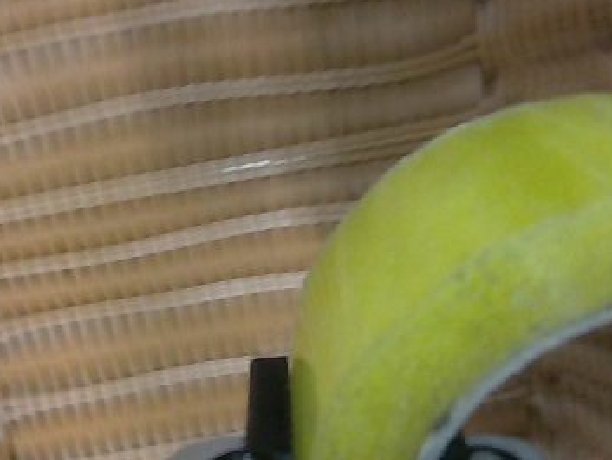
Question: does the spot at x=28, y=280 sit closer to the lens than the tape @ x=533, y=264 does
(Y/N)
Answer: N

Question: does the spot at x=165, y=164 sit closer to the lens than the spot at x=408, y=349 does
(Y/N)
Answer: N

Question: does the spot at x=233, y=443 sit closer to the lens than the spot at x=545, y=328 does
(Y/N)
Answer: N

